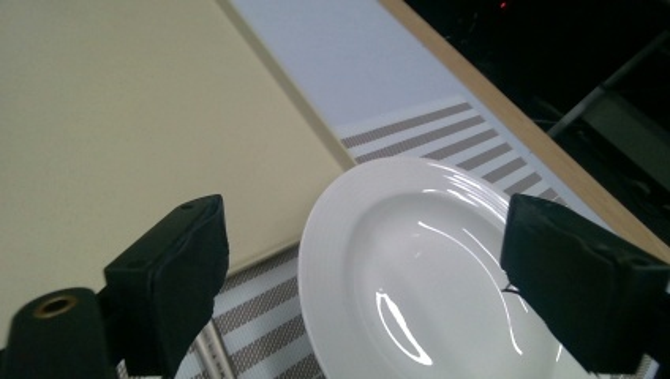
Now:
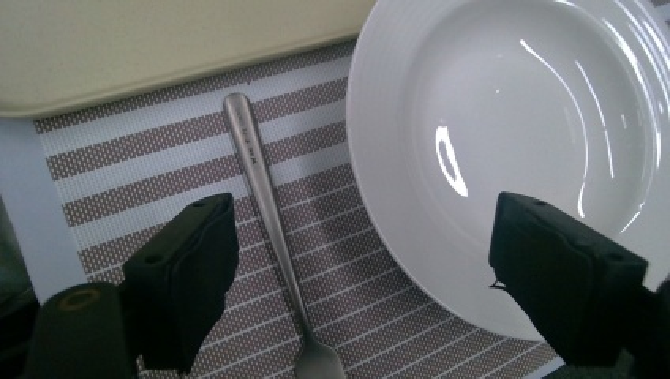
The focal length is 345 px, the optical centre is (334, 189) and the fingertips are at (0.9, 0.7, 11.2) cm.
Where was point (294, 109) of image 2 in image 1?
[254, 315]
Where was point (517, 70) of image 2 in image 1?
[425, 240]
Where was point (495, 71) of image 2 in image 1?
[409, 245]
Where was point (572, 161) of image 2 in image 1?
[493, 305]
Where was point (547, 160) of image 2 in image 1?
[474, 308]
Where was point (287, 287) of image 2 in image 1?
out of view
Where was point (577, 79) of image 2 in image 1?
[469, 240]
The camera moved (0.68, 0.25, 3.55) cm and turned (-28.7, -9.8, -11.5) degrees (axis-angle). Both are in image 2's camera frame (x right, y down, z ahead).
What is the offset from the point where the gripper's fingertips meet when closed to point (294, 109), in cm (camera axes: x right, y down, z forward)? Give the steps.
In image 1: (254, 315)
Lens distortion: small
Corrected for the turn = (254, 315) rotated by (28.7, 9.8, 11.5) degrees = (312, 125)
Disparity in x = 312 - 294 = 18 px
Pixels from centre = 312 - 334 = -22 px
Depth = (focal length × move right - pixels from centre × move ahead) / disparity = (345 × 0.68 - (-22) × 3.55) / 18 = (234.6 - (-78.1)) / 18 = 312.7 / 18 = 17.4 cm
Right of the camera = (x - centre x) × depth / focal length = (294 - 334) × 17.4 / 345 = -2.0 cm
Down from the camera = (y - centre y) × depth / focal length = (109 - 189) × 17.4 / 345 = -4.0 cm
Offset = (right, down, depth) - fingertips = (-2.0, -4.0, 17.4) - (0.9, 0.7, 11.2) = (-2.9, -4.7, 6.2) cm
Would the fingertips close on that exact spot? no
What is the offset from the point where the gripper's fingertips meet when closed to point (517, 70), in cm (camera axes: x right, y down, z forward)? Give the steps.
In image 1: (425, 240)
Lens distortion: small, but the point shifts too little to triangulate reliably
Estimated depth ≈ 20.5 cm
Right of the camera = (x - centre x) × depth / focal length = (517 - 334) × 20.5 / 345 = 10.9 cm
Down from the camera = (y - centre y) × depth / focal length = (70 - 189) × 20.5 / 345 = -7.1 cm
Offset = (right, down, depth) - fingertips = (10.9, -7.1, 20.5) - (0.9, 0.7, 11.2) = (10.0, -7.8, 9.3) cm
Would the fingertips close on that exact spot? no
